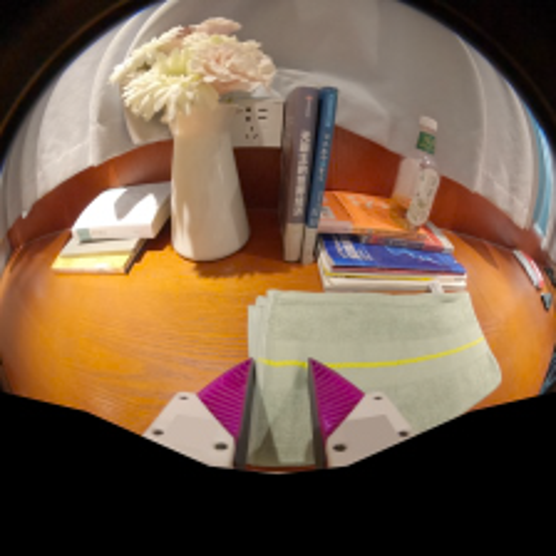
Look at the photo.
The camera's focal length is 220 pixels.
(1) is point (251, 326) further away than 10 cm from cam
Reply YES or NO.
Solution: YES
(2) What distance separates point (415, 423) from the camera in centimeters? Tell me briefly.
Solution: Depth: 14.5 cm.
(3) Find the distance between point (323, 125) and the camera. (Unit: centimeters) Tell me briefly.
Solution: About 18.3 cm.
(4) depth of point (125, 234)
(Unit: centimeters) Tell me briefly.
Solution: Depth: 29.4 cm.
(5) Point (304, 184) is how far from the camera in centimeters? Tell me briefly.
Solution: About 23.5 cm from the camera.
